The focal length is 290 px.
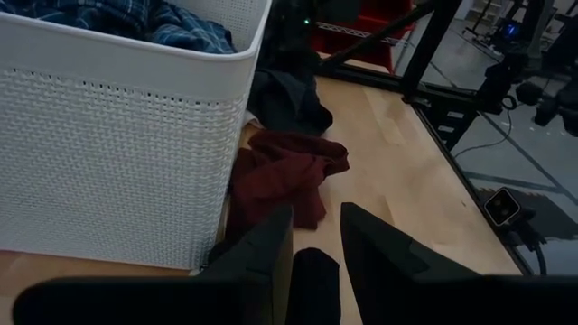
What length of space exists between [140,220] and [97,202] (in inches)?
1.28

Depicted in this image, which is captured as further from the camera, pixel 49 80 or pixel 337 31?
pixel 337 31

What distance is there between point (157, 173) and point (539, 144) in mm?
3778

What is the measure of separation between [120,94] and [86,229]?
14.0cm

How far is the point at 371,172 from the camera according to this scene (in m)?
0.471

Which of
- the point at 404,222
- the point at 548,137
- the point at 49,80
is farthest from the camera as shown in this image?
the point at 548,137

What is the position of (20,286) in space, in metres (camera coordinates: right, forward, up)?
(-0.221, 0.237, -0.099)

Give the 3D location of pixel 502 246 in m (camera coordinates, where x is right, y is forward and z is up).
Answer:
(0.296, 0.406, -0.114)

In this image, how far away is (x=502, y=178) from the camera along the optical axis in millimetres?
2275

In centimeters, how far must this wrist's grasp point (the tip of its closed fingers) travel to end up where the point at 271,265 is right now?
5.0

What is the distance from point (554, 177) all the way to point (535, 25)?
2504mm

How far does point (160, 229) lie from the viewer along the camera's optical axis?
0.770ft

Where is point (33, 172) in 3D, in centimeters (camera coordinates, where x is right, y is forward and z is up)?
(-17.5, 19.7, -0.5)

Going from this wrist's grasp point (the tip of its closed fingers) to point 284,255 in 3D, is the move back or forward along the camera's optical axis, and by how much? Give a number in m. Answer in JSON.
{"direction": "back", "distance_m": 0.033}

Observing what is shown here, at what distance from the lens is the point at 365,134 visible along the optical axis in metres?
0.565

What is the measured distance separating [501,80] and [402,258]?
91.7 cm

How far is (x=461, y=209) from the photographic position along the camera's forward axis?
44.9cm

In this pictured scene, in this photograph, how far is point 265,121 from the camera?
1.562 ft

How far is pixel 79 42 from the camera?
14.3 centimetres

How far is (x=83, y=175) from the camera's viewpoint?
19.8 centimetres

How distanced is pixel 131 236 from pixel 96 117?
0.114m

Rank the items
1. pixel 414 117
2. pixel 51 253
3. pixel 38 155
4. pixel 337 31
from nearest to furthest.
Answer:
pixel 38 155 < pixel 51 253 < pixel 414 117 < pixel 337 31

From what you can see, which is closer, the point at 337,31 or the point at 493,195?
the point at 493,195

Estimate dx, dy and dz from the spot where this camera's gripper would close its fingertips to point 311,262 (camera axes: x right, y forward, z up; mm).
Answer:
(11, 195, -82)

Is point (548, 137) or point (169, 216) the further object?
point (548, 137)

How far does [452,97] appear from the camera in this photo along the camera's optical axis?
2.606 ft

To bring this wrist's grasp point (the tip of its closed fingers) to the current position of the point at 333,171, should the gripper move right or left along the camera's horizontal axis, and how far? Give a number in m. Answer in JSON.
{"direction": "right", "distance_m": 0.045}
